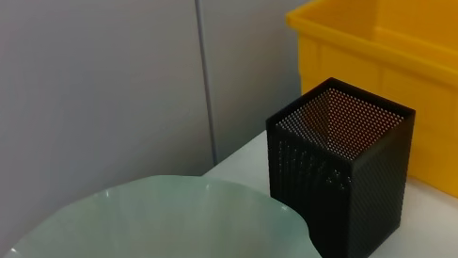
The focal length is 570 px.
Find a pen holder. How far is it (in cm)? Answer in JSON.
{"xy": [340, 140], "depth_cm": 43.6}
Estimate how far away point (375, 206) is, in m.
0.389
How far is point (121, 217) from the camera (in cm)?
41.0
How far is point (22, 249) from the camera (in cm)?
37.0
